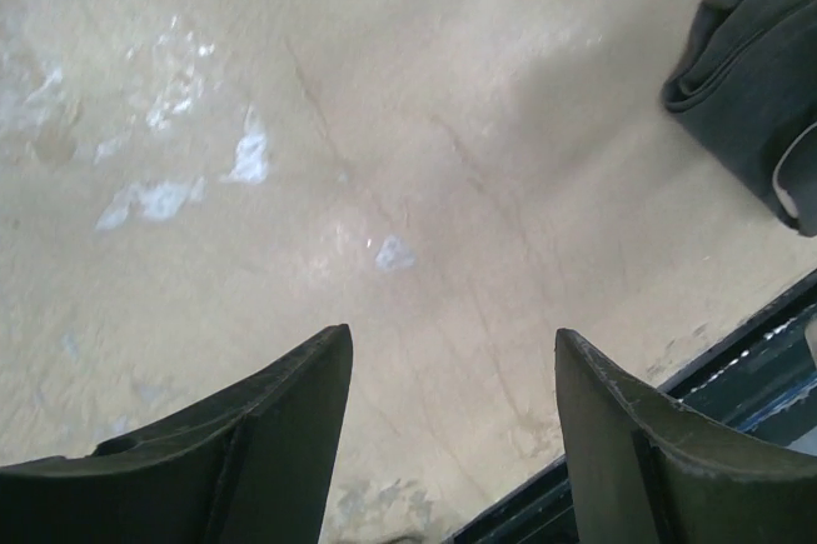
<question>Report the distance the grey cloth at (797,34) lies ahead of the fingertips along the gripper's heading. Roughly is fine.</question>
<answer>5 inches</answer>
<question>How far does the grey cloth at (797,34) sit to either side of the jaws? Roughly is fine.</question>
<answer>6 inches right</answer>
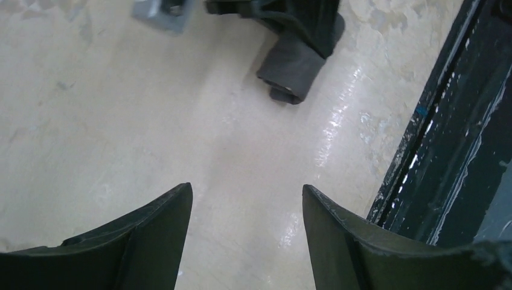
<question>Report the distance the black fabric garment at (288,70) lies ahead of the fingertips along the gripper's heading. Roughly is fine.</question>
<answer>6 inches</answer>
